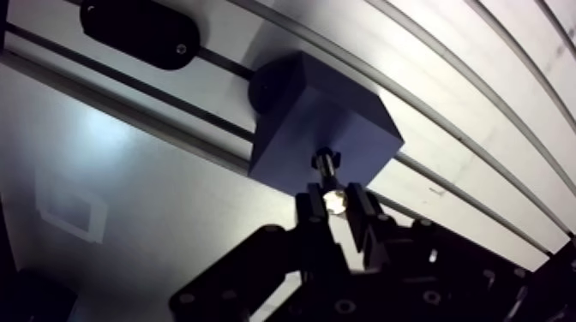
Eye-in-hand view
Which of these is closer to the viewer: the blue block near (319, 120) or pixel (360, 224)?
Pixel (360, 224).
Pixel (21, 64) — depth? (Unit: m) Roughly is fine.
0.23 m.
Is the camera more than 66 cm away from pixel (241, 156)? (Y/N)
N.
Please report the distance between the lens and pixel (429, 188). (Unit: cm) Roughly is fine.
31 cm.
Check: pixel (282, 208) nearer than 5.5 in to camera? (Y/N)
N.
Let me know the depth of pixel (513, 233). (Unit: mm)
354 mm.
